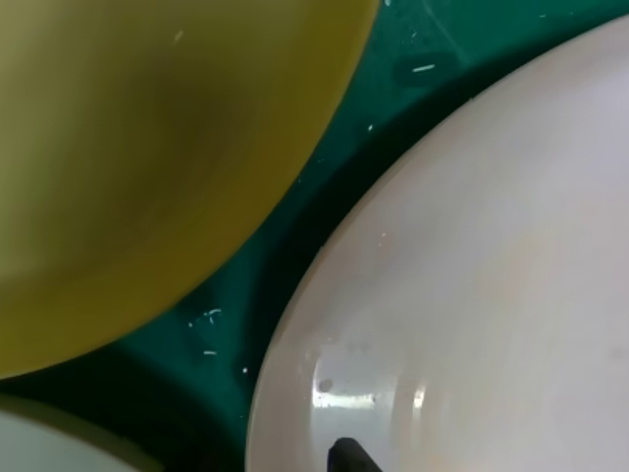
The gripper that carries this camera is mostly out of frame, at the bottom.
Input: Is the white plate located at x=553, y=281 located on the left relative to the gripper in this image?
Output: No
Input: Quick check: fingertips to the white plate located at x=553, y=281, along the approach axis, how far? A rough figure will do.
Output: 3 centimeters
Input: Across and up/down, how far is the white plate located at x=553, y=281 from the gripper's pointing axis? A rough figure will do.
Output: Right by 7 centimeters, up by 2 centimeters
